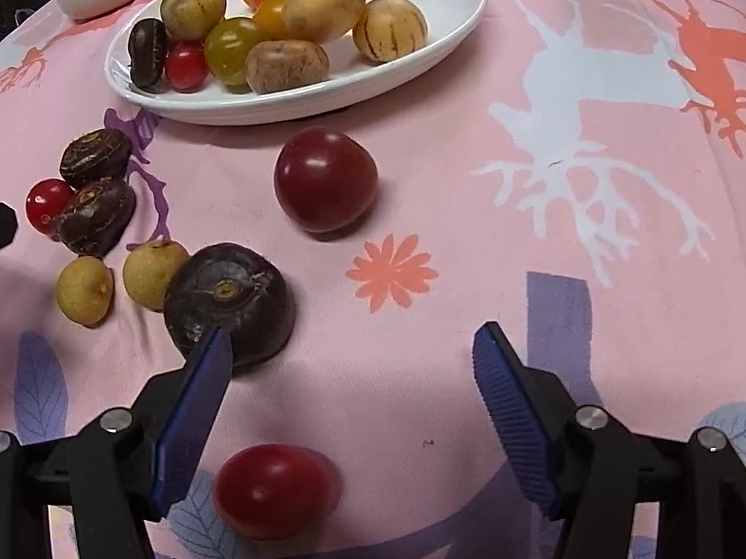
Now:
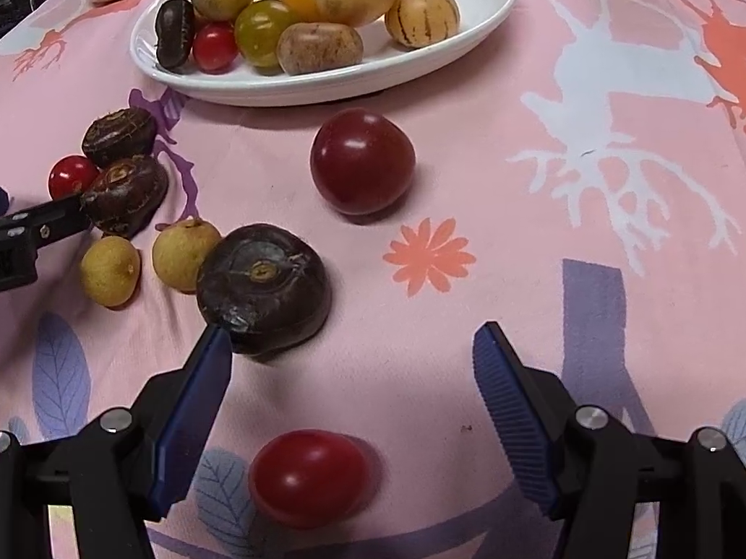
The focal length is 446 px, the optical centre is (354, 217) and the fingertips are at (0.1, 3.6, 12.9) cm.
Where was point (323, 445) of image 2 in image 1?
[284, 460]
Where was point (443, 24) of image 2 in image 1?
[409, 38]
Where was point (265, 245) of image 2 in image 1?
[228, 265]
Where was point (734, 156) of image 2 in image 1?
[707, 161]
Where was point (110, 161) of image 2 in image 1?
[85, 183]
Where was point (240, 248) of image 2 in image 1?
[204, 268]
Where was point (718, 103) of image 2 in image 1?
[692, 107]
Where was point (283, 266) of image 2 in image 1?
[245, 285]
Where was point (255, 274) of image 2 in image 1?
[219, 293]
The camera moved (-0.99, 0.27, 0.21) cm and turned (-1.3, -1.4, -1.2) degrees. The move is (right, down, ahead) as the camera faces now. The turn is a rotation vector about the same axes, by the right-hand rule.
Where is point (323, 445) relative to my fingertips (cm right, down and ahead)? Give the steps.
In image 1: (284, 460)
Lens distortion: too large to triangulate
Depth by eye ≈ 10.7 cm
Right of the camera ≈ -0.8 cm
Down from the camera ≈ 6.1 cm
From the fingertips = (right, down, depth) - fingertips = (-0.8, 6.1, 10.7) - (0.1, 3.6, 12.9) = (-0.9, 2.5, -2.2) cm
Is that point where the fingertips would close? maybe
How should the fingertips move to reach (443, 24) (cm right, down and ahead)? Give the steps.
In image 1: (409, 38)
Lens distortion: too large to triangulate
Depth by eye ≈ 21.5 cm
Right of the camera ≈ 4.6 cm
Down from the camera ≈ -10.1 cm
From the fingertips = (right, down, depth) - fingertips = (4.6, -10.1, 21.5) - (0.1, 3.6, 12.9) = (4.5, -13.7, 8.6) cm
Is that point where the fingertips would close? no
